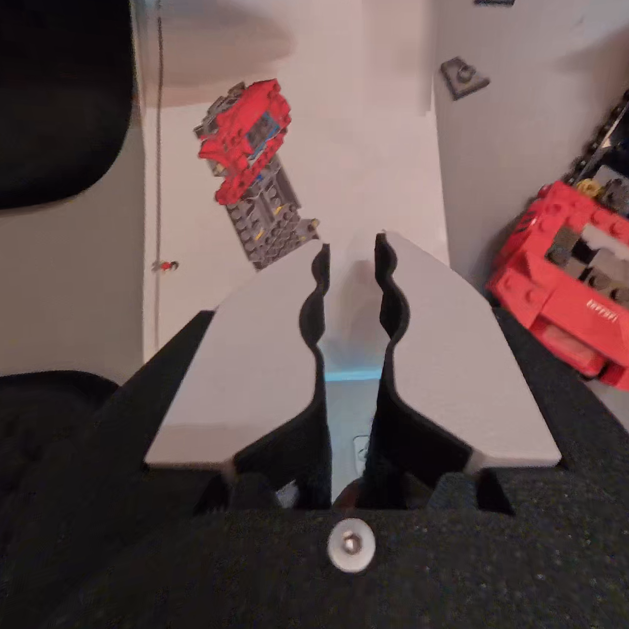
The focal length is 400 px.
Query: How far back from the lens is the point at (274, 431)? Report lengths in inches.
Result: 2.8
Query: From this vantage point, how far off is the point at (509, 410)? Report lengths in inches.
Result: 2.7
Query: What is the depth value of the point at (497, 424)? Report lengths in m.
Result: 0.067
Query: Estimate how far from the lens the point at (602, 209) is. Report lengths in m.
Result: 0.128
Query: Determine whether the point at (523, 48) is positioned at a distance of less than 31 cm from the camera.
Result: Yep
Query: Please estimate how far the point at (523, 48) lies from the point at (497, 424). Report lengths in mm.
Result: 160
